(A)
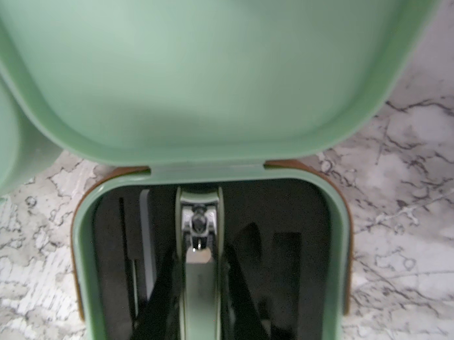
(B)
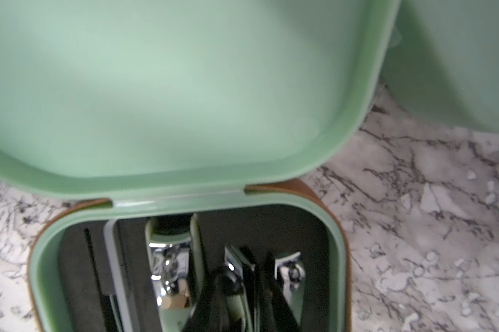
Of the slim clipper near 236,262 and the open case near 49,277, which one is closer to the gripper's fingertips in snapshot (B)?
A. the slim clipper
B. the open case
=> A
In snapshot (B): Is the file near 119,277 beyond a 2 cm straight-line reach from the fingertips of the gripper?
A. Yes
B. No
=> A
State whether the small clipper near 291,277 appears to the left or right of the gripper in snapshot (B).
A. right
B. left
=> A
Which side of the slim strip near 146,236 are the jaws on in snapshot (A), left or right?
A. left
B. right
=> B
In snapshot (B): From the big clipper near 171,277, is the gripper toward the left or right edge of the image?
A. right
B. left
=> A
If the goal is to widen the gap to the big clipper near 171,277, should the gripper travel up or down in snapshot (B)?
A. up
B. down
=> B
